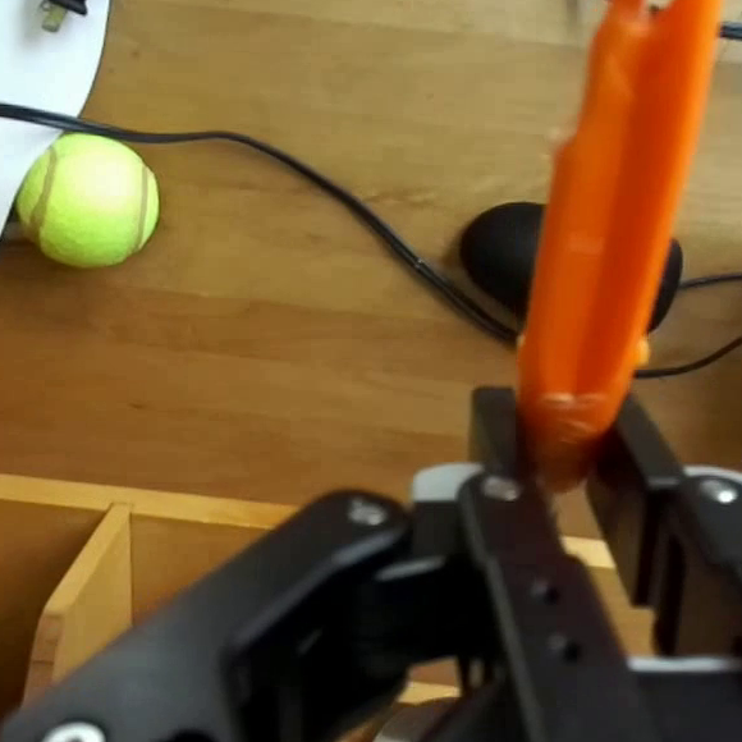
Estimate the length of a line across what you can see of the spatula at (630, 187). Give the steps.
True span ≈ 1.7 cm
Endpoints: (554, 172), (679, 198)
Span in pixels = √((679 − 554)² + (198 − 172)²) = 128 px
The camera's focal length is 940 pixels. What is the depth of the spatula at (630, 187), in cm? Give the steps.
Distance = focal length × true span / span in pixels = 940 × 1.7 / 128 = 12.5 cm
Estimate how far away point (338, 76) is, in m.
0.45
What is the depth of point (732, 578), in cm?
10.0
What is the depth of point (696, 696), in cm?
9.2
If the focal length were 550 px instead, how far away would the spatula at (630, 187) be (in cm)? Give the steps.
Distance = focal length × true span / span in pixels = 550 × 1.7 / 128 = 7.3 cm
